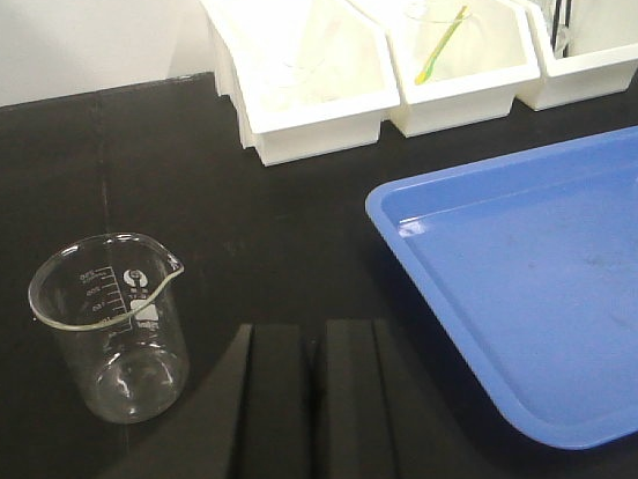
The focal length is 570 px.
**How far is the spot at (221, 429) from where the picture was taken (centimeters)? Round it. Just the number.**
8

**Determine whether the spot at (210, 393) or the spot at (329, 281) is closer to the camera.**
spot at (210, 393)

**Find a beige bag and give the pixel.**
beige bag not found

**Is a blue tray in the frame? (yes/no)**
yes

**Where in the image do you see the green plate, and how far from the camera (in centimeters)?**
can't see any green plate

